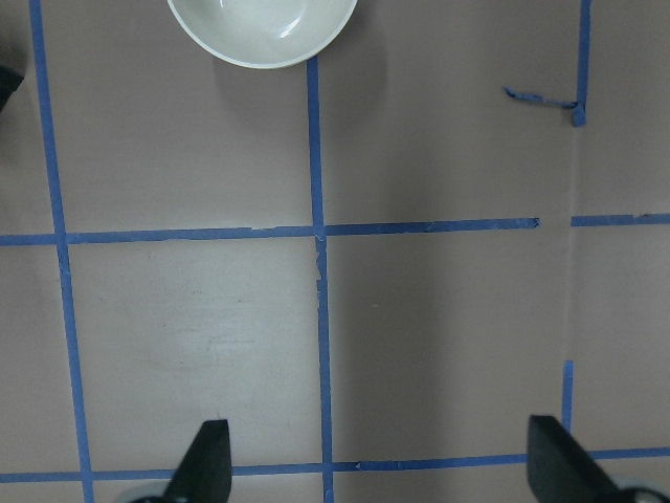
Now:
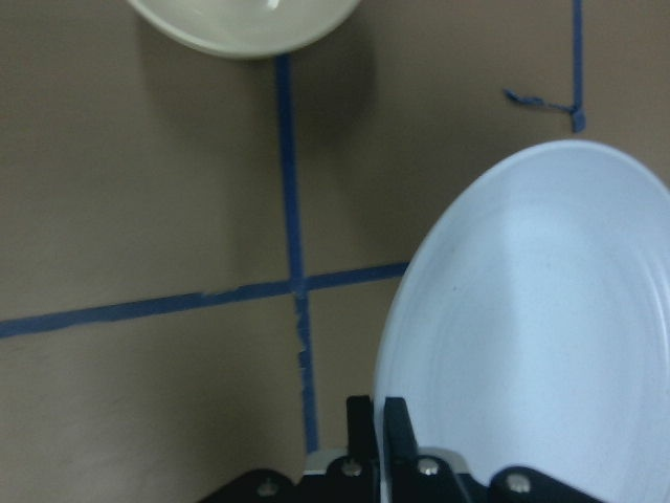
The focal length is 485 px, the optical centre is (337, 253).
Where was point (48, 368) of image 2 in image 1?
[156, 264]
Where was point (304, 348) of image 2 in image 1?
[320, 277]
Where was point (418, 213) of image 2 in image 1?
[417, 184]
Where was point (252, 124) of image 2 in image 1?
[293, 113]
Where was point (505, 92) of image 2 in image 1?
[504, 90]
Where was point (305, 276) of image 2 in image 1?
[324, 224]
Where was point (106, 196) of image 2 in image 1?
[195, 159]
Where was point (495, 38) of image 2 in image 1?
[499, 43]
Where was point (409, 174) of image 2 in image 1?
[412, 154]
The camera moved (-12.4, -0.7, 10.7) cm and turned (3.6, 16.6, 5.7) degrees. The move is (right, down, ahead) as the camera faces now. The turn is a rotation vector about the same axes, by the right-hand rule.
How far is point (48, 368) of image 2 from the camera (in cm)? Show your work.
In image 1: (156, 264)
Lens distortion: small
Without the rotation = (156, 264) rotated by (-3.6, -16.6, -5.7) degrees = (-26, 328)
Parallax in x = -26 - 48 = -74 px
Pixels from centre = -26 - 337 = -363 px
Depth = (focal length × move right - pixels from centre × move ahead) / parallax = (485 × (-12.4) - (-363) × 10.7) / (-74) = (-6014 - (-3884.1)) / (-74) = -2129.9 / (-74) = 28.8 cm
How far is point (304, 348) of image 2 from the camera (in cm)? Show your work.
In image 1: (320, 277)
Lens distortion: small
Without the rotation = (320, 277) rotated by (-3.6, -16.6, -5.7) degrees = (178, 319)
Parallax in x = 178 - 304 = -126 px
Pixels from centre = 178 - 337 = -159 px
Depth = (focal length × move right - pixels from centre × move ahead) / parallax = (485 × (-12.4) - (-159) × 10.7) / (-126) = (-6014 - (-1701.3)) / (-126) = -4312.7 / (-126) = 34.2 cm
